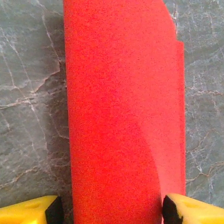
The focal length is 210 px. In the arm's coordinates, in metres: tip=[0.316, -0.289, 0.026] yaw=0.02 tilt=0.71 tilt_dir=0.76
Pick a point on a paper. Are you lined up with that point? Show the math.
Paper: pixel (123, 117)
Where the gripper would land if lowered vertically: (107, 205)
Offset right in the picture ≈ 0.002 m
Offset up in the picture ≈ 0.039 m
Picture right, in the arm's axes = (cos(yaw), sin(yaw)) = (cos(0.02), sin(0.02)) = (1.000, 0.020)
Picture up, in the arm's axes = (-sin(yaw), cos(yaw)) = (-0.020, 1.000)
Move = offset right * picture right + offset up * picture up = 0.002 * (1.000, 0.020) + 0.039 * (-0.020, 1.000) = (0.001, 0.039) m
Goal = tip + move = (0.316, -0.289) + (0.001, 0.039) = (0.317, -0.250) m
Length of the move = sqrt(0.001^2 + 0.039^2) = 0.039 m
Lined up (within 0.02 m)? 0.039 >= 0.02, so no
